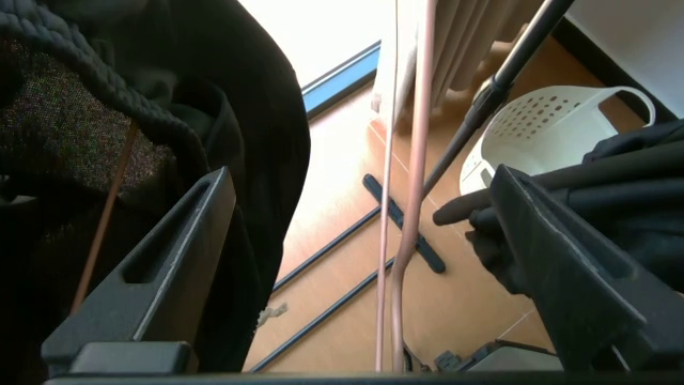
### Estimate the camera's range to the surface at (524,140). I need it in inches.
Roughly 47.7 inches.

### Is the distance from the camera to the surface at (473,172) smaller than the distance from the camera to the surface at (435,139)? Write 1 for yes and 0 for no.
1

### need distance the surface at (343,366) to the surface at (425,248)
I need it in inches.
The distance is about 17.8 inches.

### What's the distance from my viewpoint to the surface at (343,366) in inches?
42.8 inches.

### What is the direct line distance between the surface at (435,139) and the surface at (484,301) in inches?
Estimated: 23.0 inches.

### How far back from the lens is the surface at (484,301) in inches?
44.6 inches.

